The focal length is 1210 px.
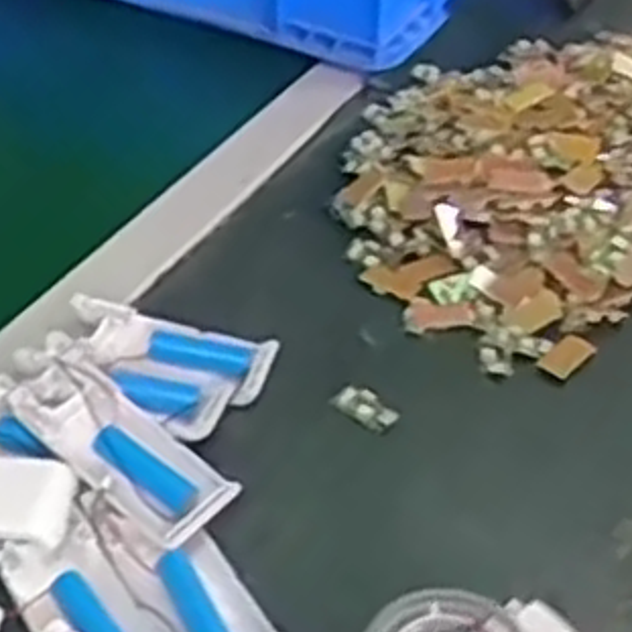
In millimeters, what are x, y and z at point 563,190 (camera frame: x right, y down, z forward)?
(136, -69, 664)

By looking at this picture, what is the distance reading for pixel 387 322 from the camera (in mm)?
612

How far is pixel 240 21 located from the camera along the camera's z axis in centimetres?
81.1

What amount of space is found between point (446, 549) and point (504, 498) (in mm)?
41

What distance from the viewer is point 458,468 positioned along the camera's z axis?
0.535 metres

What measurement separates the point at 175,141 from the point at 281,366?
409 millimetres

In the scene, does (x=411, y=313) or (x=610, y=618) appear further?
(x=411, y=313)

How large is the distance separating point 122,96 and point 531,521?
0.540 m

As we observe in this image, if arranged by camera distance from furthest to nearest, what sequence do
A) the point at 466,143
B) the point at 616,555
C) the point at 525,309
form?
the point at 466,143
the point at 525,309
the point at 616,555

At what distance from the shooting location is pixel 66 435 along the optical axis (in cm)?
51.0

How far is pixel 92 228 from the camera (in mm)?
1033

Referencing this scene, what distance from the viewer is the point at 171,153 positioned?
37.42 inches

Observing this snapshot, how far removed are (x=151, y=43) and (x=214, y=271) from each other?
12.10 inches

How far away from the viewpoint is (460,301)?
24.26 inches

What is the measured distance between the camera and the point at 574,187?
0.666 m

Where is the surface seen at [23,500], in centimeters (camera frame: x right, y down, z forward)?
(-12.0, 7.5, 49.5)

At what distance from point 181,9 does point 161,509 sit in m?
0.444

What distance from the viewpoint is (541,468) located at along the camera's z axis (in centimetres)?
53.9

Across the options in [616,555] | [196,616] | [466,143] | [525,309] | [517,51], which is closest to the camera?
[196,616]

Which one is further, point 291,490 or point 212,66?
point 212,66

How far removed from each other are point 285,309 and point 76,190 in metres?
0.463

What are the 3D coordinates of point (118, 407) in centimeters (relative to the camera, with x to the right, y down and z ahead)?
(-8.5, 3.9, 52.2)

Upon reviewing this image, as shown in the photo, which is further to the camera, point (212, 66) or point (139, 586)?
point (212, 66)
